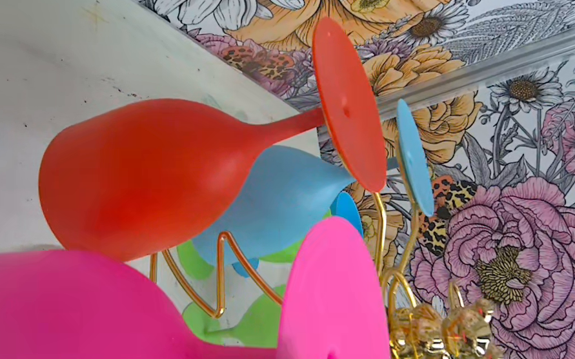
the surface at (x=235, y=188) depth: 223 mm
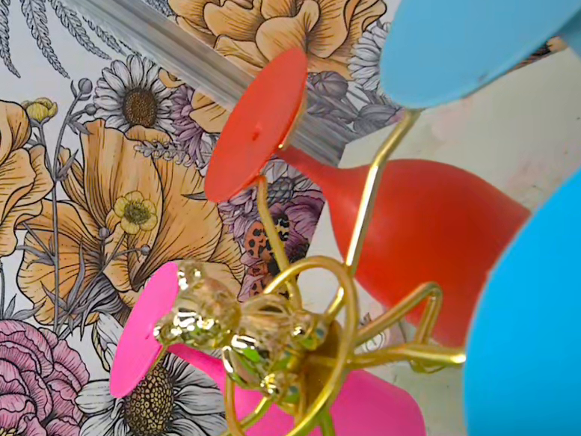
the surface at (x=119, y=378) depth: 255 mm
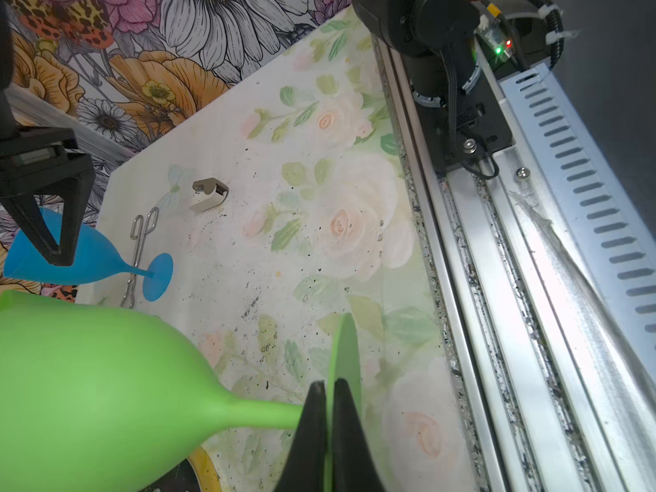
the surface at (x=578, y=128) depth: 235 mm
